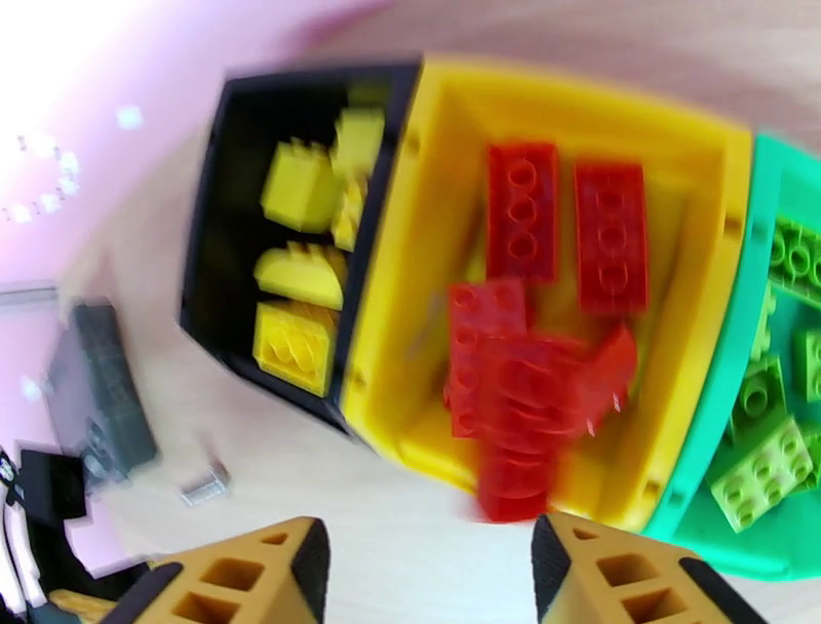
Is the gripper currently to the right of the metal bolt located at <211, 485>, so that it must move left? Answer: yes
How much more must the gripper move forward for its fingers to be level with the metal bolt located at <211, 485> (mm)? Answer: 156 mm
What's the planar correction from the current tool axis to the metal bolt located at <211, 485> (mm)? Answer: left: 180 mm; down: 180 mm
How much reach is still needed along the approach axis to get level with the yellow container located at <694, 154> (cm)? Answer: 7.8 cm
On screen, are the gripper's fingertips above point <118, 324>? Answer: no
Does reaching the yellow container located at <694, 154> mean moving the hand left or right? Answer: right
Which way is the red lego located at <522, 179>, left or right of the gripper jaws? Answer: right
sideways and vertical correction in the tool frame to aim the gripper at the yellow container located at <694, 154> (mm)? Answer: right: 95 mm; up: 82 mm
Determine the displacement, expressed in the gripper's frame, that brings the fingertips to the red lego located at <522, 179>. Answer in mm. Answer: right: 42 mm; up: 58 mm; forward: 132 mm
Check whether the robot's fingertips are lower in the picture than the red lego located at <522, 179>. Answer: yes
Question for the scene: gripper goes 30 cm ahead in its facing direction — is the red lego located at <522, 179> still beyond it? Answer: no
